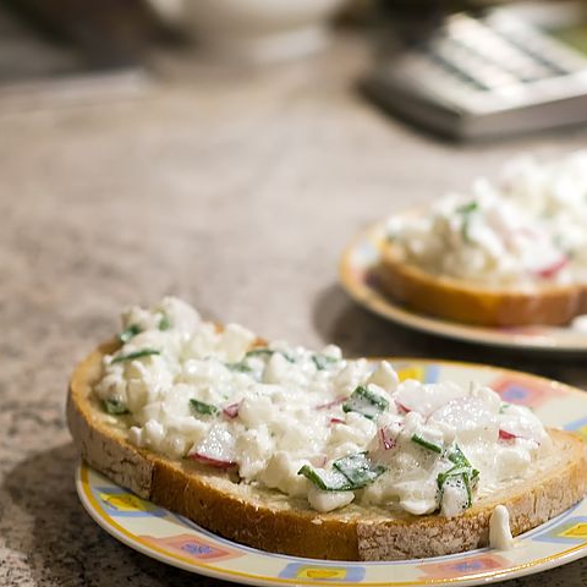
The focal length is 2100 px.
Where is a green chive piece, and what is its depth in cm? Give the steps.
Pixel: (344, 473)
Opposite edges: (297, 475), (385, 468)
Apparent size = sqrt((385 - 297)^2 + (475 - 468)^2) = 88 px
True size: about 2.7 cm
Depth = focal length * true size / apparent size = 2100 * 2.7 / 88 = 64.4 cm
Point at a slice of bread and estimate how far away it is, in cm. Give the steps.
Pixel: (295, 514)
Opposite edges: (82, 455), (574, 503)
Apparent size = sqrt((574 - 82)^2 + (503 - 455)^2) = 494 px
True size: about 15.6 cm
Depth = focal length * true size / apparent size = 2100 * 15.6 / 494 = 66.3 cm
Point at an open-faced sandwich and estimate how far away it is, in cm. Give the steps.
Pixel: (313, 442)
Opposite edges: (71, 394), (581, 497)
Apparent size = sqrt((581 - 71)^2 + (497 - 394)^2) = 520 px
True size: about 16.7 cm
Depth = focal length * true size / apparent size = 2100 * 16.7 / 520 = 67.4 cm
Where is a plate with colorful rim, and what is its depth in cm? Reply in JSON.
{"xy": [531, 549], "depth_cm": 65.1}
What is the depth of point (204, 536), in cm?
66.6
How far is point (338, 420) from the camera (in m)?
0.668
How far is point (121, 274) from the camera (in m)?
0.965
